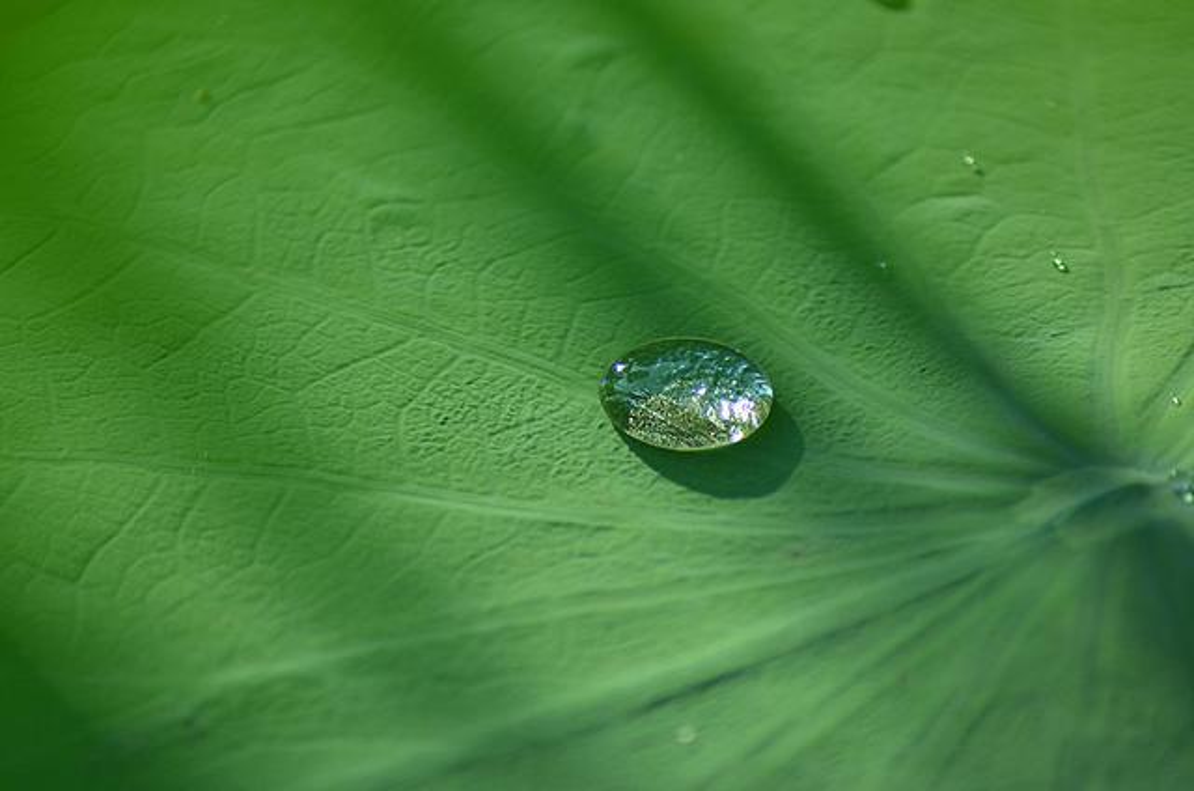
How far away does the small water bead at pixel (685, 394) sit from the point where this was shot?
(A) 15.7 cm
(B) 26.0 cm
(C) 42.9 cm
Answer: A
How far is the surface at (907, 392) from me, looking through this camera?
(A) 15.7 cm
(B) 46.4 cm
(C) 27.0 cm
Answer: A
Along the viewing direction, how far away is the surface at (329, 308)?
(A) 16.4 cm
(B) 8.7 cm
(C) 2.4 cm
(D) 4.6 cm
Answer: A
how far away is the surface at (907, 392) from the small water bead at pixel (685, 394)
Use cm.
Answer: 1.7 cm
I'm wondering how far the surface at (329, 308) is from the surface at (84, 73).
(A) 2.1 cm
(B) 3.5 cm
(C) 5.9 cm
Answer: B
Where along the depth axis is the surface at (691, 77), counting from the camera?
(A) 18.0 cm
(B) 10.6 cm
Answer: A
The surface at (84, 73) is how far from the camera?
(A) 18.0 cm
(B) 10.9 cm
Answer: A
